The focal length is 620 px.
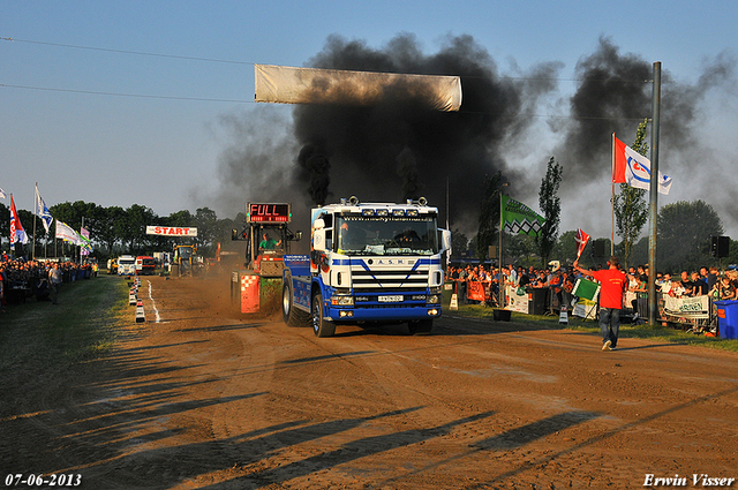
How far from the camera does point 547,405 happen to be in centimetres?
763

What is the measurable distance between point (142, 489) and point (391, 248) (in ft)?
30.6

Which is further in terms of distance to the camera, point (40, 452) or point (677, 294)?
point (677, 294)

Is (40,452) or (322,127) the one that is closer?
(40,452)

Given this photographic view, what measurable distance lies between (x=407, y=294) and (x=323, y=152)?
90.2ft

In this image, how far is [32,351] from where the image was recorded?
1288 cm

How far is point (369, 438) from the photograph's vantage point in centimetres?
621

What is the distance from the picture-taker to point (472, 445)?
5965 mm

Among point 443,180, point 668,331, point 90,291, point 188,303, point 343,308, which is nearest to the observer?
point 343,308

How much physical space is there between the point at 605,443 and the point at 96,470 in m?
4.65

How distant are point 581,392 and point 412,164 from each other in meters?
35.6

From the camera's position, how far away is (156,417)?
7.08m

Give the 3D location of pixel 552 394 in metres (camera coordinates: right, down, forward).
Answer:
(2.44, 1.99, 8.25)

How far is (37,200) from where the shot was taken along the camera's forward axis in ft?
144

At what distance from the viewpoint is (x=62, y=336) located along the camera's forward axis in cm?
1541

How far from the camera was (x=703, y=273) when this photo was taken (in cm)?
1780

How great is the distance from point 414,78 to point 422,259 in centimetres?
1627

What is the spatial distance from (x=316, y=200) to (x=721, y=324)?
26.2 m

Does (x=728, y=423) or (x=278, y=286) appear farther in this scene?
(x=278, y=286)

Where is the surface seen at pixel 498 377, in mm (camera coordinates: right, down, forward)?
(1983, 2027, 9516)

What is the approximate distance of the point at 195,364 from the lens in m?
10.8

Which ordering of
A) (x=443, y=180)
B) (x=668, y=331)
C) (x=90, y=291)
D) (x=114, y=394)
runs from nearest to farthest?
(x=114, y=394), (x=668, y=331), (x=90, y=291), (x=443, y=180)

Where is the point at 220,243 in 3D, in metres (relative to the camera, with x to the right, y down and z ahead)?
(-12.94, -0.10, 54.38)
